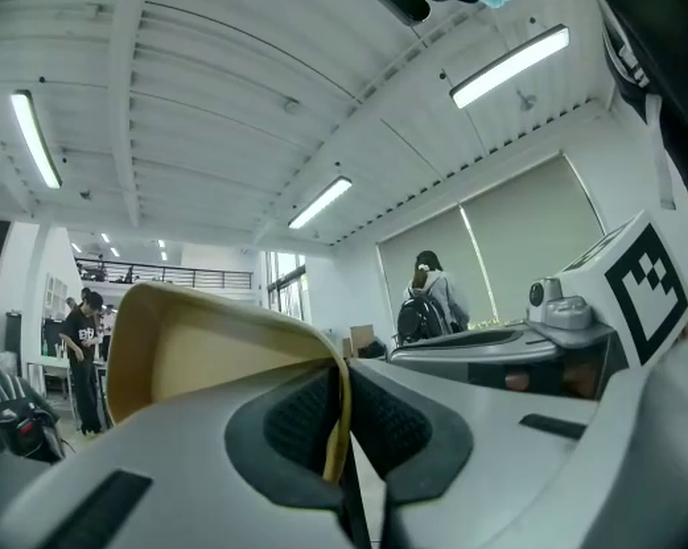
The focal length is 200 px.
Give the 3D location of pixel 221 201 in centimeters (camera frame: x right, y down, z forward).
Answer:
(-186.9, -109.8, 261.9)

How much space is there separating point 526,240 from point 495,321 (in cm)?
141.9

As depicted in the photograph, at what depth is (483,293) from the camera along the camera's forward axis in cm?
300.9

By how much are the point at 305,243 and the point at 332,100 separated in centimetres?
332.2

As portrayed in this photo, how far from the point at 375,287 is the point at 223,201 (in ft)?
10.895

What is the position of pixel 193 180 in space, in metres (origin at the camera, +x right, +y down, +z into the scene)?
(-1.966, -1.209, 2.057)

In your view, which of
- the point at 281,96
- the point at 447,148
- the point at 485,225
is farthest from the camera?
the point at 485,225

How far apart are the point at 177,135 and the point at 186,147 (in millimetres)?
184

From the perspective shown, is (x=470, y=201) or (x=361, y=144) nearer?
(x=361, y=144)

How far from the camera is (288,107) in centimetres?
146.5

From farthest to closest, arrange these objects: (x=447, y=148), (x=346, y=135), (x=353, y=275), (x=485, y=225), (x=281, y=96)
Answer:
(x=353, y=275) → (x=485, y=225) → (x=447, y=148) → (x=346, y=135) → (x=281, y=96)

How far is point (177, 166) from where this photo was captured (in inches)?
69.82

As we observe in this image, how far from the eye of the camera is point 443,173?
2864 millimetres

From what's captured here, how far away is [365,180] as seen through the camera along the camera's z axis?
9.249 ft

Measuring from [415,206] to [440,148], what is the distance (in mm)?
1331

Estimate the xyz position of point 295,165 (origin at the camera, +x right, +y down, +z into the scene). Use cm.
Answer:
(-62.3, -138.7, 228.5)

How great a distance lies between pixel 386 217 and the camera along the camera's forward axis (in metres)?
3.987

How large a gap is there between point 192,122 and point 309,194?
189.1cm

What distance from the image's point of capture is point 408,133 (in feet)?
6.650

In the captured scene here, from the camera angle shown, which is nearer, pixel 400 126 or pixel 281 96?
pixel 281 96

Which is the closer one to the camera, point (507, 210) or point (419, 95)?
point (419, 95)

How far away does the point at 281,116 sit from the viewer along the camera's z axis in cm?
158.2

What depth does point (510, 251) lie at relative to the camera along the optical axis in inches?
106.29
